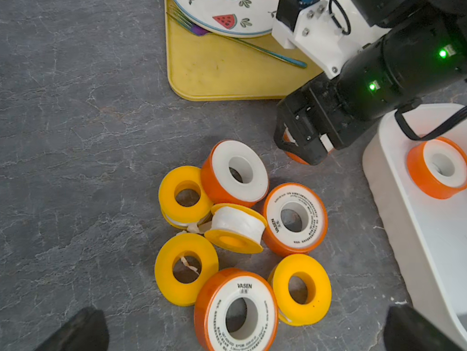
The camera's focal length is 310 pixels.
Someone meant to say 'the right one' of the orange spool seen at (440, 181) and the yellow spool seen at (300, 265), as the camera sees them, but said 'the left one' by mistake. Which did they intend, the yellow spool seen at (300, 265) or the orange spool seen at (440, 181)? the orange spool
From the camera's view, does the orange spool seen at (440, 181) add to the count of things on the gripper's left side? no
